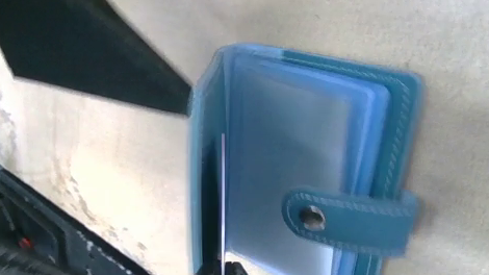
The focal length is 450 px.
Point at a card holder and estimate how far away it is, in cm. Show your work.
Pixel: (311, 116)
Endpoints: (189, 161), (418, 203)
Apparent size = sqrt((418 - 189)^2 + (203 - 161)^2) = 233 px
True size: about 8.4 cm
Depth = focal length * true size / apparent size = 450 * 8.4 / 233 = 16.2 cm
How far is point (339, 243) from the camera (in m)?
0.165
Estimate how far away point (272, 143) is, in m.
0.191
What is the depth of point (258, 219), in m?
0.212
